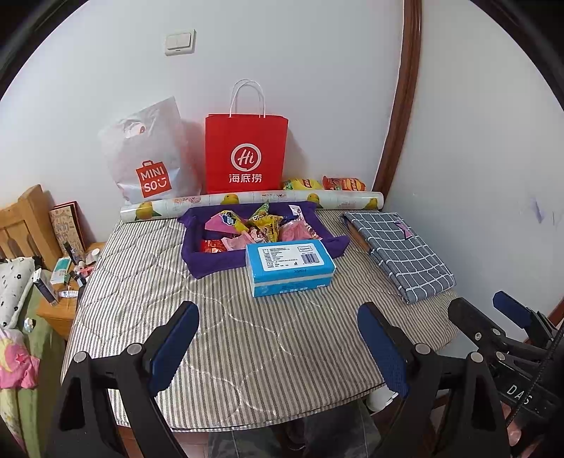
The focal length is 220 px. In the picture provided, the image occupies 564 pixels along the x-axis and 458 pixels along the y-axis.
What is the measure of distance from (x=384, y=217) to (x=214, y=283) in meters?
0.550

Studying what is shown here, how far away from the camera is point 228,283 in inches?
16.16

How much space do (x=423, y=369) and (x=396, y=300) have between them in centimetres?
41.1

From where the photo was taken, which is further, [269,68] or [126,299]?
[269,68]

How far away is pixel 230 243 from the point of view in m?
0.453

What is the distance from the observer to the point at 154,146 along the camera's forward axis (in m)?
0.441

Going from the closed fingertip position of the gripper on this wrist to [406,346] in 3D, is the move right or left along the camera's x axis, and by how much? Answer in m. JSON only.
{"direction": "right", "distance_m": 0.053}

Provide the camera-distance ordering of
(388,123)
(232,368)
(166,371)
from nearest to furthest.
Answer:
(166,371) → (232,368) → (388,123)

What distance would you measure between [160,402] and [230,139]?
59.6 cm

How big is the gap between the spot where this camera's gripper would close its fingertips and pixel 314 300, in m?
0.281

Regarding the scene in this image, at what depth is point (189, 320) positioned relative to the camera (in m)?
0.100

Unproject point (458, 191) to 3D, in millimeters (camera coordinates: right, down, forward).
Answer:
(570, -171, 495)

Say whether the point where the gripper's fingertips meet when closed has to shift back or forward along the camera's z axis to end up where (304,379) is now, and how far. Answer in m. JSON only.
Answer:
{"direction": "forward", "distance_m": 0.143}

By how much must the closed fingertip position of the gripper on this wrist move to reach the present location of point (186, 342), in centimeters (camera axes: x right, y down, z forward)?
(-4.6, 1.4, -3.7)

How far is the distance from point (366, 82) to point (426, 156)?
34.5 centimetres

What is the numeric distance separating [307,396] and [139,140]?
0.633 meters

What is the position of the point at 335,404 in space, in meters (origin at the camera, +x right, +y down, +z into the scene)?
(0.086, 0.240, 0.253)

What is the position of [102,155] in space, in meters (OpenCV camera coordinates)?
(-0.593, -0.302, 0.500)

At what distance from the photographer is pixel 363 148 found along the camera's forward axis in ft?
2.478

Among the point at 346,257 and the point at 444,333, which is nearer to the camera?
the point at 444,333

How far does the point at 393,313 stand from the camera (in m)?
0.383

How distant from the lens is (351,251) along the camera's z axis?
0.535m

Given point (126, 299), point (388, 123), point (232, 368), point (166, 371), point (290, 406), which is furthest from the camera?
point (388, 123)

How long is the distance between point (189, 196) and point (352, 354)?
1.865ft

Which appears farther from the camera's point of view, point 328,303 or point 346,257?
point 346,257

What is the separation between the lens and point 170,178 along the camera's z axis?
51.6cm

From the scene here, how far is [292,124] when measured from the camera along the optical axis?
0.640 metres
